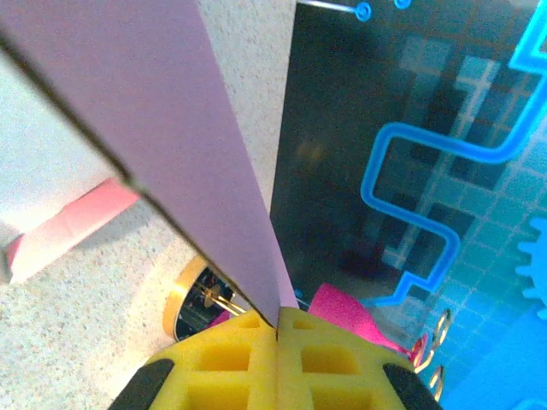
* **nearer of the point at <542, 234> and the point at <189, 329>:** The point at <542, 234>.
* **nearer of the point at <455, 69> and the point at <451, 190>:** The point at <455, 69>.
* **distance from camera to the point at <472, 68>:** 34.9 cm.
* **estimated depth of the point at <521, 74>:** 33.0 cm.
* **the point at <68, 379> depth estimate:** 32.5 cm.
